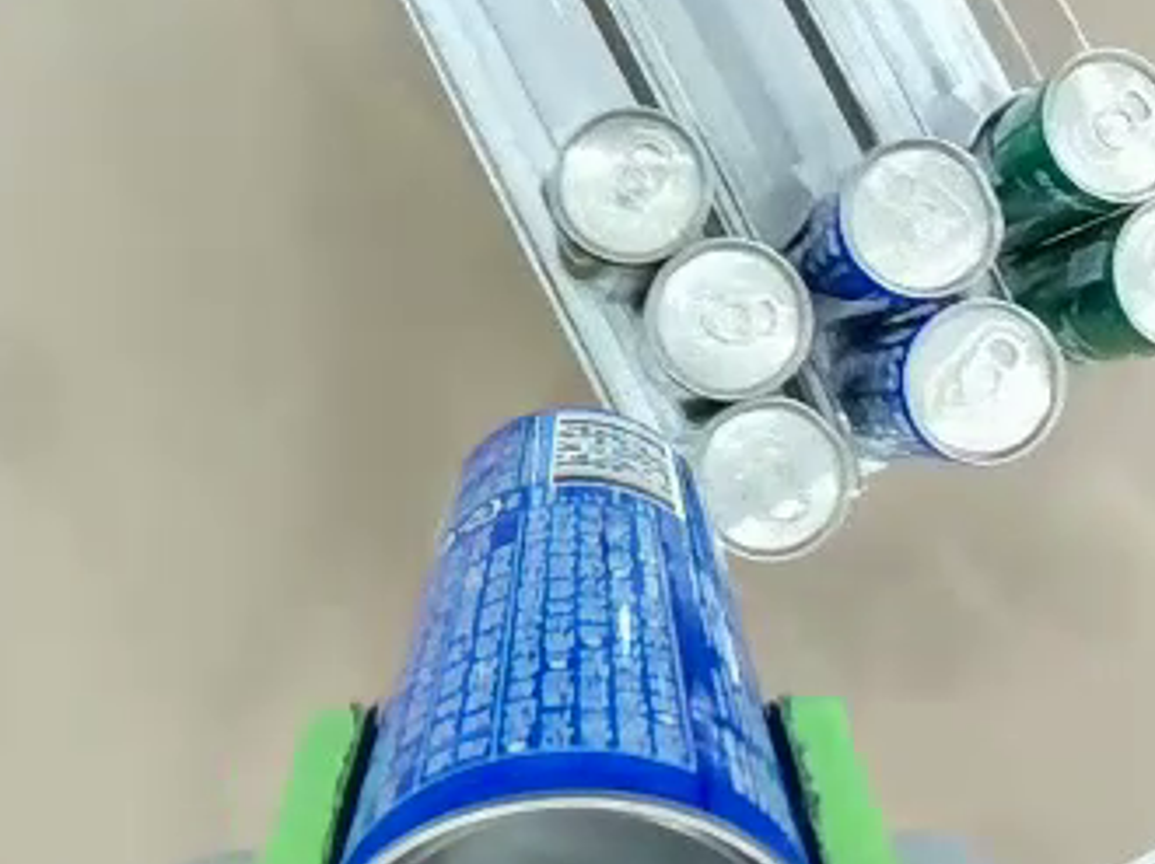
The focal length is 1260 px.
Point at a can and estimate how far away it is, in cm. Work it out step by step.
Position in the image: (572, 676)
Opposite edges: (358, 777), (789, 788)
Apparent span = √((789 − 358)² + (788 − 777)²) = 431 px
Real span ≈ 4.6 cm
Depth = focal length × real span ÷ apparent span = 1260 × 4.6 ÷ 431 = 13.4 cm
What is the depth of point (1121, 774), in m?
0.513
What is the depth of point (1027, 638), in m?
0.516
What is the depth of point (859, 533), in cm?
51.8
